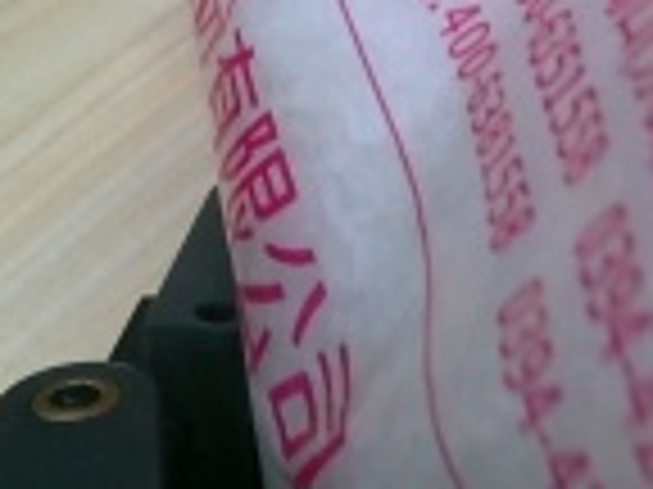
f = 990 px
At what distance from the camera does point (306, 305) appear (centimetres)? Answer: I'd estimate 7.5cm.
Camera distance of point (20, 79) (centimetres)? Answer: Around 17.7cm.
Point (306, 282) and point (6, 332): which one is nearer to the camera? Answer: point (306, 282)
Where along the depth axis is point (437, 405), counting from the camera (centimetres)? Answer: Estimated at 6.3cm.
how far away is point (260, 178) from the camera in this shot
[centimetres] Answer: I'd estimate 7.9cm.
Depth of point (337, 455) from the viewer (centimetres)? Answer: It's roughly 7.0cm from the lens.
